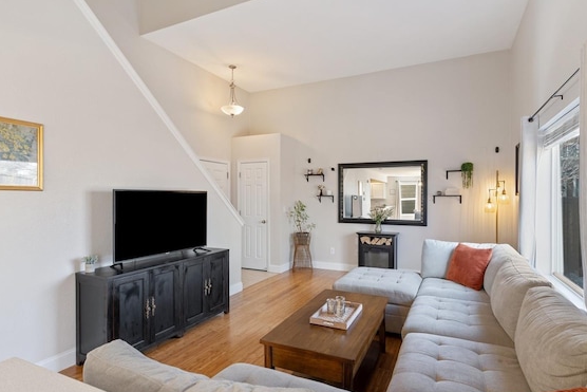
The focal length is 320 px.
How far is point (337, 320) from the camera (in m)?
2.328
